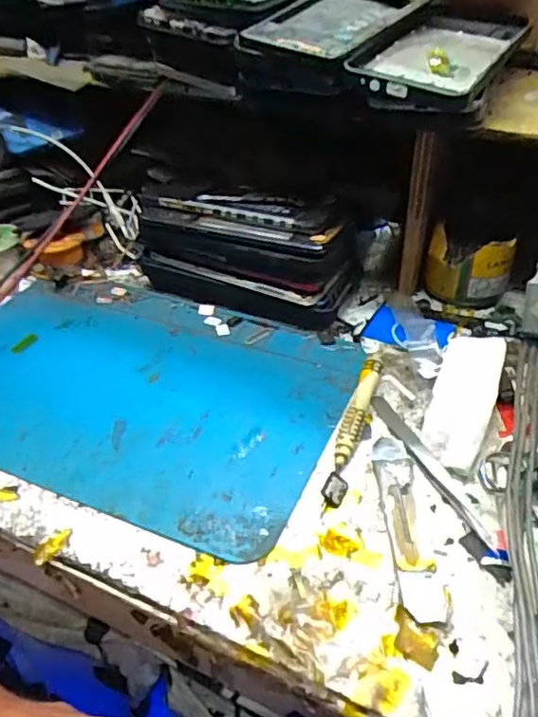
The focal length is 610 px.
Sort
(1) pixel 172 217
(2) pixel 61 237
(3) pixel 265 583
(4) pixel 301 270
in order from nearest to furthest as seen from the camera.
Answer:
(3) pixel 265 583, (4) pixel 301 270, (1) pixel 172 217, (2) pixel 61 237

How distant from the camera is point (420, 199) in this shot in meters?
0.45

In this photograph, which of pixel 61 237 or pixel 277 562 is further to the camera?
pixel 61 237

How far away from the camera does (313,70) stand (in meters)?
0.37

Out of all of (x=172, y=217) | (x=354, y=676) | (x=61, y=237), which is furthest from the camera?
(x=61, y=237)

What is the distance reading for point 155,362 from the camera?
1.466 feet

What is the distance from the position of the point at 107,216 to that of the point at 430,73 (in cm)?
34.1

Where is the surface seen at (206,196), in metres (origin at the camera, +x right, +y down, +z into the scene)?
(-0.049, -0.128, 0.480)

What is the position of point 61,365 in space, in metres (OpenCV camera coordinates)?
(-0.154, 0.005, 0.451)

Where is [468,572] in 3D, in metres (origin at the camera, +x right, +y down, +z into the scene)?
(0.102, 0.109, 0.310)

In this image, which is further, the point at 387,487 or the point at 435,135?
the point at 435,135

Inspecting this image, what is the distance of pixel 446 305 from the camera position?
0.49 meters

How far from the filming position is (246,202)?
18.33 inches

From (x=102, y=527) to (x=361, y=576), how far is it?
0.14 metres

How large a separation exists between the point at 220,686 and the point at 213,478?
0.11 metres

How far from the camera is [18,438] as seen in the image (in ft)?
1.28

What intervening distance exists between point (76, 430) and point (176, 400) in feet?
0.22

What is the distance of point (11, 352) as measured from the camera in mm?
459

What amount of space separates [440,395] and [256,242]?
0.557ft

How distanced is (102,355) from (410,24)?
0.32m

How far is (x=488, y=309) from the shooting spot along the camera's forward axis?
1.590 feet

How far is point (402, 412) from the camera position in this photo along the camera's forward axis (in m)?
0.40
